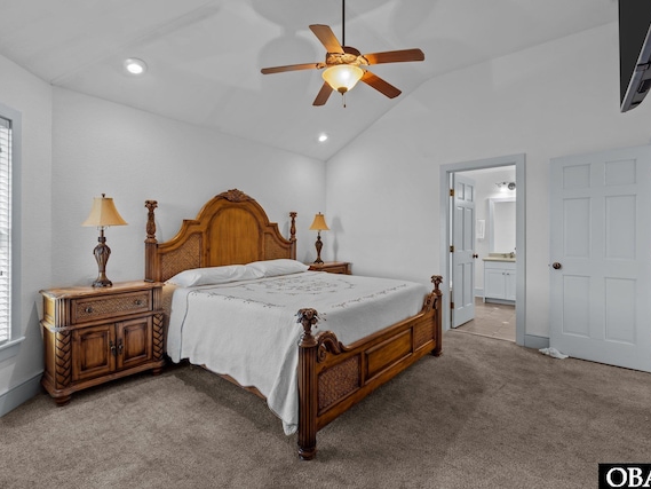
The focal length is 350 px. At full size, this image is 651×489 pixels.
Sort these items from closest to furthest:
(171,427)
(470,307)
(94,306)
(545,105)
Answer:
(171,427) → (94,306) → (545,105) → (470,307)

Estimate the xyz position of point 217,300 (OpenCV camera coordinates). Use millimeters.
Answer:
(-849, 441, 2752)

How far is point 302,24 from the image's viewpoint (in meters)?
3.14

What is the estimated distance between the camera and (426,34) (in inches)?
145

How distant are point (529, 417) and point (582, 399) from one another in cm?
63

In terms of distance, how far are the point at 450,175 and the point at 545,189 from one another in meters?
1.10

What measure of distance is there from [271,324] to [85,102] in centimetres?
266

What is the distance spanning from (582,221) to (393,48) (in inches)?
104

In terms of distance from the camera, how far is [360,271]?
543cm

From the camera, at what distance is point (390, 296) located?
292 cm

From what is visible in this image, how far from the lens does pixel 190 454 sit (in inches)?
78.9

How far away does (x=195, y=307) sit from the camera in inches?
116

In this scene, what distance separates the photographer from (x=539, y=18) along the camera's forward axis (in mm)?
3478

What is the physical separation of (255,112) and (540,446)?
157 inches

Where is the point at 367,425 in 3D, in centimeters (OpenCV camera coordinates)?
(27, 118, 230)

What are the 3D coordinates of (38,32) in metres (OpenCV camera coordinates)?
(-1.94, -1.43, 2.34)

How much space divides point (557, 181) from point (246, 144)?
3586mm

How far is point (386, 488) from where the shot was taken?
1.74 meters

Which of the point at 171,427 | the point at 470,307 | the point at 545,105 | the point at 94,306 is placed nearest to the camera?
the point at 171,427

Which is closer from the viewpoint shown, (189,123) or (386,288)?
(386,288)

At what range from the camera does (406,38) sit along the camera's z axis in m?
3.66

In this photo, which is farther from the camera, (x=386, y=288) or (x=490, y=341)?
(x=490, y=341)

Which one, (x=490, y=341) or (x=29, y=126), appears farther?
(x=490, y=341)
